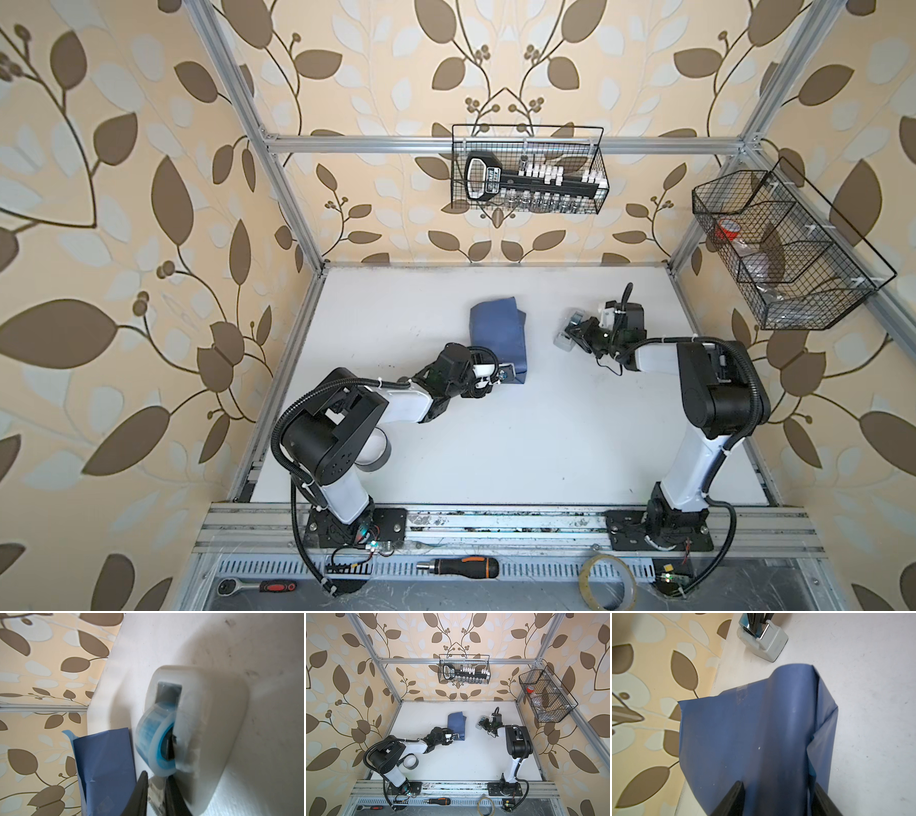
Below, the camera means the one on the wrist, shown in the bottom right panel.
> Relative to the gripper, how far over to the left or right is the paper at (755, 735) in mm?
19 millimetres to the left, approximately.
> How far does the TCP still need to travel forward to reach the level of the paper at (755, 735) in mm?
27 millimetres along the approach axis.
> camera view, up or down, to get the fingers pointed at the paper at (755, 735)
Up in the wrist-cam view.
